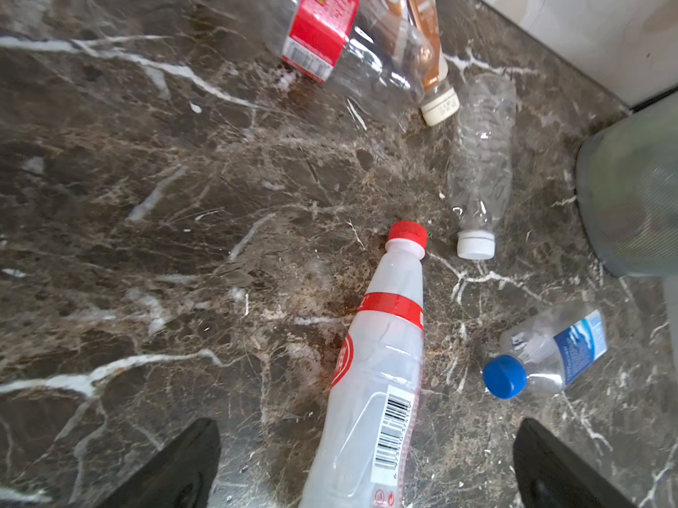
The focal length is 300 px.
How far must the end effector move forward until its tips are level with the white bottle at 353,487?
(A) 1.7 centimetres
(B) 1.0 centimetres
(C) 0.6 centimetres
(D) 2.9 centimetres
D

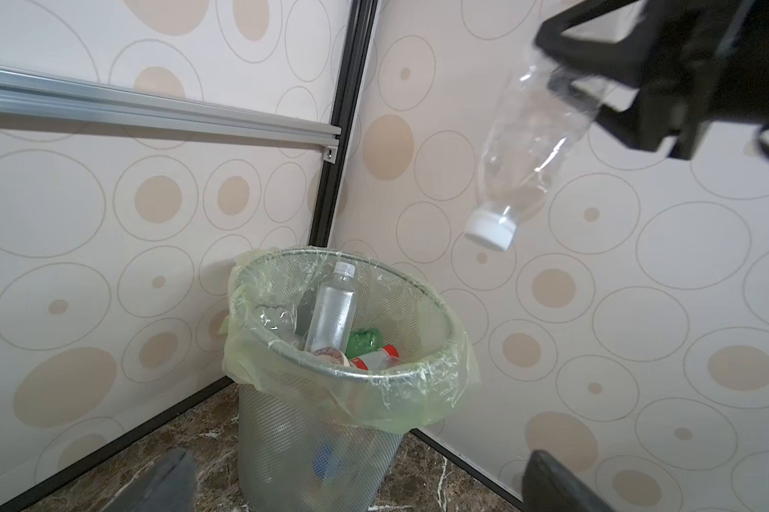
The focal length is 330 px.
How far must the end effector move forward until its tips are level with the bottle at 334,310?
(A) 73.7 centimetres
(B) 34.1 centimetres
B

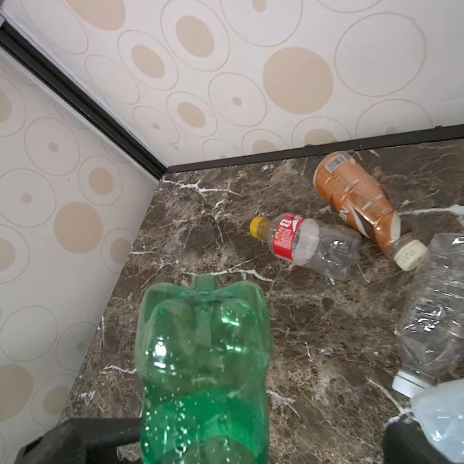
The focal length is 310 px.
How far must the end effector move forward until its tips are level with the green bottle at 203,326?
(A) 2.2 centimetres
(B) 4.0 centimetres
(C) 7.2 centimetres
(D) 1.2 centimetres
B

